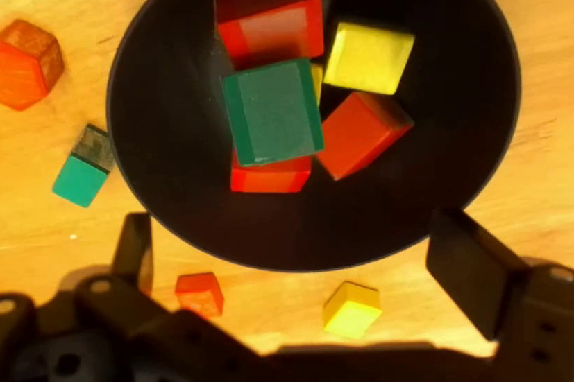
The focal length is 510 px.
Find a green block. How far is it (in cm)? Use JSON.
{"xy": [270, 92], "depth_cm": 20.2}
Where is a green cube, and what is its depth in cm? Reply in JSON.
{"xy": [88, 166], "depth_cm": 28.1}
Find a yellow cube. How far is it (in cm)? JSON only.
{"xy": [371, 48], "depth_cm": 22.0}
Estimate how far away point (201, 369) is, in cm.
8.2
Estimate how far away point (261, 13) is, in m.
0.192
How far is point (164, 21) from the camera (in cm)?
21.4
